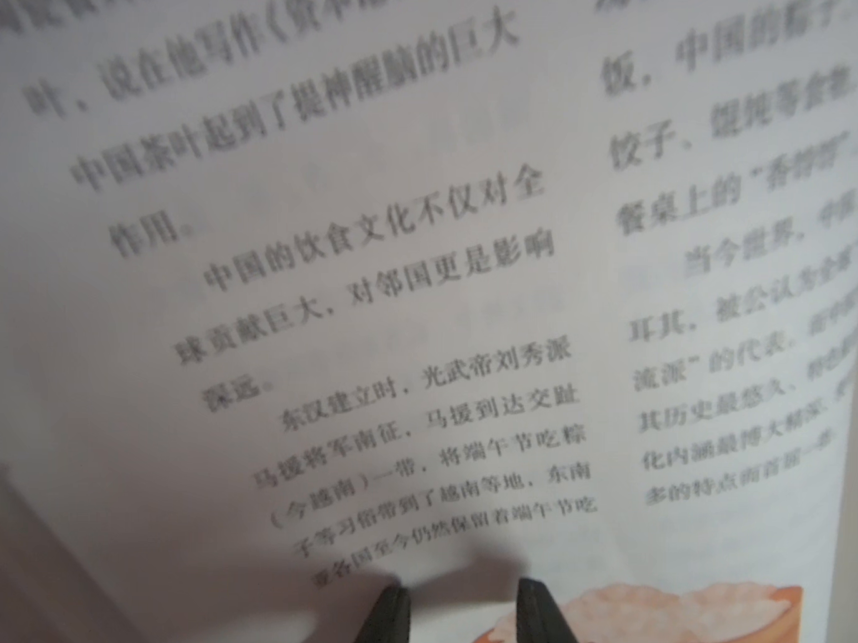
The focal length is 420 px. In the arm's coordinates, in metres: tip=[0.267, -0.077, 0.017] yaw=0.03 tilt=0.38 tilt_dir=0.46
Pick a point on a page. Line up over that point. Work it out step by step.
Page: pixel (365, 287)
Spot straight below the gripper: (464, 601)
Error right in the image ≈ -0.018 m
Error up in the image ≈ 0.068 m
Image right, in the arm's axes = (cos(yaw), sin(yaw)) = (cos(0.03), sin(0.03)) = (1.000, 0.030)
Image up, in the arm's axes = (-sin(yaw), cos(yaw)) = (-0.030, 1.000)
Move = error right * image right + error up * image up = -0.018 * (1.000, 0.030) + 0.068 * (-0.030, 1.000) = (-0.020, 0.067) m
Goal = tip + move = (0.267, -0.077) + (-0.020, 0.067) = (0.247, -0.010) m
Length of the move = sqrt((-0.020)^2 + 0.067^2) = 0.070 m
Lined up to begin with (within 0.02 m)? 0.070 >= 0.02, so no
